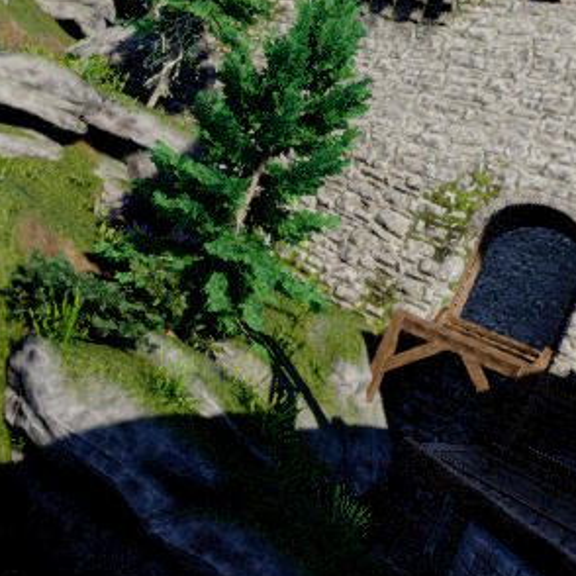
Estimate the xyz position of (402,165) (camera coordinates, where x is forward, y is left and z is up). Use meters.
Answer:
(18.66, -3.29, 3.69)

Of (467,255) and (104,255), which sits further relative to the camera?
(467,255)

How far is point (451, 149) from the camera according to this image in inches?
715

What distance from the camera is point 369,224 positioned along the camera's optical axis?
18.3m

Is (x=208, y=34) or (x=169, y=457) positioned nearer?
(x=169, y=457)

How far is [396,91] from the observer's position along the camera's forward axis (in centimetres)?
1921

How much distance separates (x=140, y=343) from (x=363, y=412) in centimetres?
708

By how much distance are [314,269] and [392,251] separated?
2.22 meters

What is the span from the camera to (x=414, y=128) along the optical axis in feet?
61.5

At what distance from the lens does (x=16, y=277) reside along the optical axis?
853 centimetres

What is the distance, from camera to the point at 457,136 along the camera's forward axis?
1818 centimetres

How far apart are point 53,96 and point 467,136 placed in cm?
1136

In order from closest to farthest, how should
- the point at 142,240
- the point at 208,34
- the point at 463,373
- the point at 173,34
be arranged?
1. the point at 142,240
2. the point at 463,373
3. the point at 173,34
4. the point at 208,34

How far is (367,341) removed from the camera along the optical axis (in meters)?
15.7

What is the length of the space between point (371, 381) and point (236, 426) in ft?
22.4

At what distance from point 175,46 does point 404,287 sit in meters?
9.96

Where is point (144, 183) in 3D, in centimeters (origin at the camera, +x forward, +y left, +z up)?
(1123, 269, 197)

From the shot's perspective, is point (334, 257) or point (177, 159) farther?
point (334, 257)

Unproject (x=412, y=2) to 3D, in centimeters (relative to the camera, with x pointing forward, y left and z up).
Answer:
(1959, -392, 915)

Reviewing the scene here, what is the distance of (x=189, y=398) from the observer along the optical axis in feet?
27.1

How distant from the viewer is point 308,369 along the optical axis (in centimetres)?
1357

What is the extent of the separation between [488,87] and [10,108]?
42.7ft

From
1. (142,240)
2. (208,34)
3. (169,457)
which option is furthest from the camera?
(208,34)
